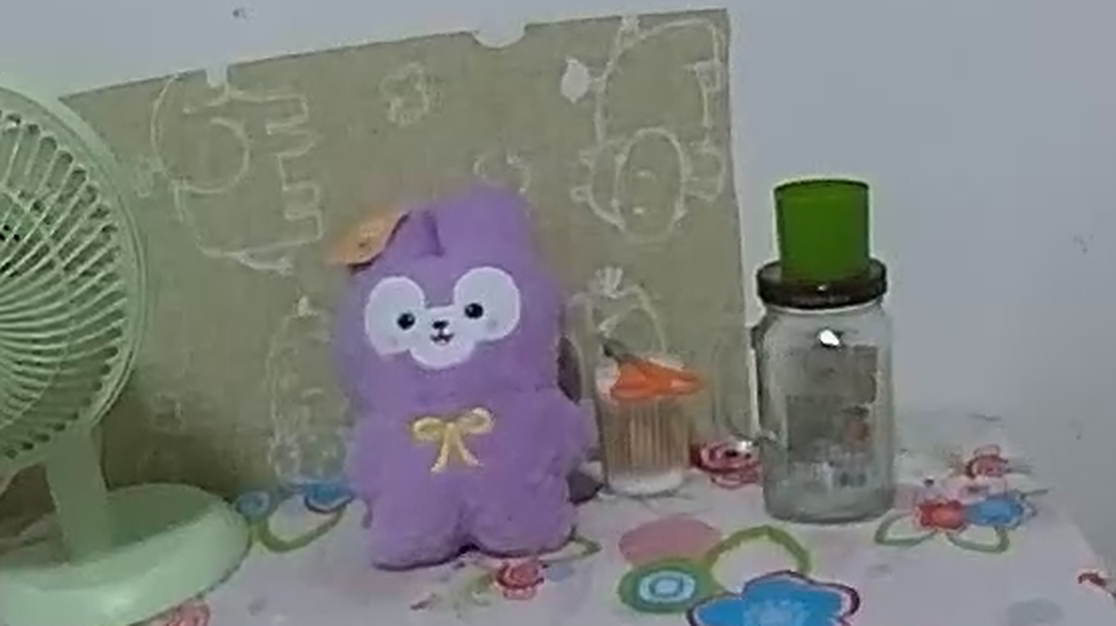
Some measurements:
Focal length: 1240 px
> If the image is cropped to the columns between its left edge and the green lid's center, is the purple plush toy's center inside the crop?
yes
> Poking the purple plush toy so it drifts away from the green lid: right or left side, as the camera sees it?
right
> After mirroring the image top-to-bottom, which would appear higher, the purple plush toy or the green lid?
the purple plush toy
